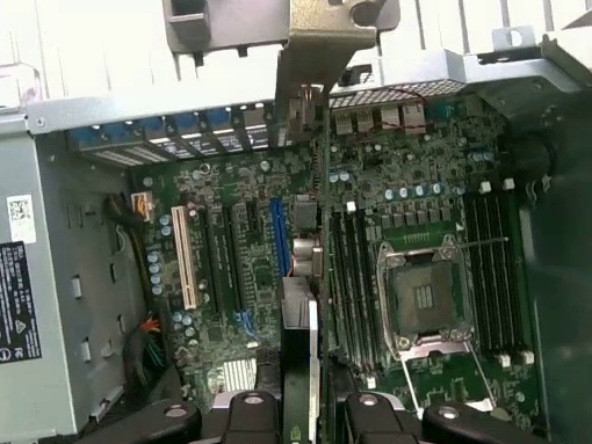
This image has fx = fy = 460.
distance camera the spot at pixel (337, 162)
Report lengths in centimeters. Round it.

39 cm

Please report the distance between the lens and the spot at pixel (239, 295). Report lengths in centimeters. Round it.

39 cm

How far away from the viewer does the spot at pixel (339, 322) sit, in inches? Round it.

15 in

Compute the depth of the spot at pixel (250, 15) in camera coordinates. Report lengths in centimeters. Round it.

40 cm

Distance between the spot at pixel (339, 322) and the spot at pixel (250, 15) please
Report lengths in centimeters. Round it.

28 cm

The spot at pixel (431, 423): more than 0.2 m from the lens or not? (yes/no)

no

